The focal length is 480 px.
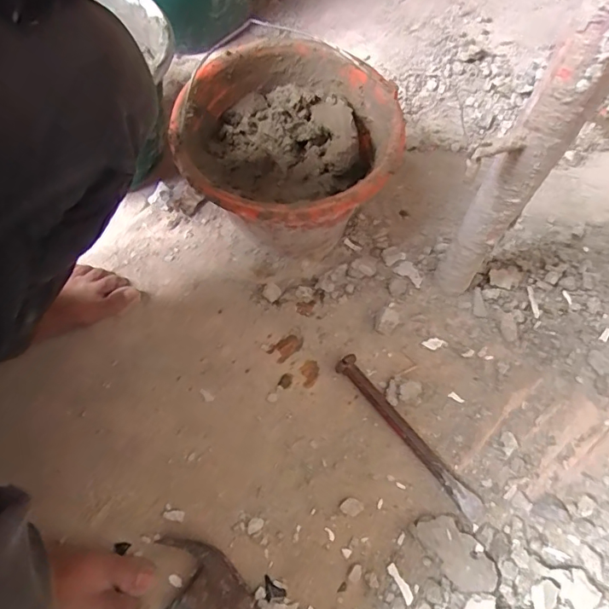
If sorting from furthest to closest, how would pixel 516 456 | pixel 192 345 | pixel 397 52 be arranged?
1. pixel 397 52
2. pixel 192 345
3. pixel 516 456

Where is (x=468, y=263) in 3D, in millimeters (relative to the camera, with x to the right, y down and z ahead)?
(174, -44, 506)

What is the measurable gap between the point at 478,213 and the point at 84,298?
0.45 metres

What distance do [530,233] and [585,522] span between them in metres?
0.34

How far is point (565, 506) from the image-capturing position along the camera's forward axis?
0.47 meters

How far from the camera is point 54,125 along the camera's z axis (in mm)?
274

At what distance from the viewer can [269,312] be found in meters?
0.58

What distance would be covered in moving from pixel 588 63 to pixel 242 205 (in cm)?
28.9

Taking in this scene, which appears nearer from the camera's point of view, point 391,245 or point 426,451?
point 426,451

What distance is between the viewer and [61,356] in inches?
22.10

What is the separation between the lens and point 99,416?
52.5 cm

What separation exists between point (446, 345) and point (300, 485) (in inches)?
8.98

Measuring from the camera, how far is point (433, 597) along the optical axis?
434 millimetres

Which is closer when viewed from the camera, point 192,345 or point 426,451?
point 426,451

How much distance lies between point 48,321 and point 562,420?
1.911 ft

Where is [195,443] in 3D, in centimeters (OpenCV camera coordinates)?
(-11.7, 15.0, 51.4)

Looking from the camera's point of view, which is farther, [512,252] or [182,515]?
[512,252]

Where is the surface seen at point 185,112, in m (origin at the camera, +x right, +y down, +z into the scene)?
(-0.124, -0.200, 0.496)

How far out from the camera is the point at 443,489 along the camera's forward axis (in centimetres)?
48.1

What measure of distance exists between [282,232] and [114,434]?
0.29 m

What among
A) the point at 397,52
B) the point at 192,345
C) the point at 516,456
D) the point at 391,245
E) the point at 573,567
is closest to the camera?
the point at 573,567

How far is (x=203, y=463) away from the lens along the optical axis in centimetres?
50.4

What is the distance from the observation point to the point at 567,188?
2.139ft
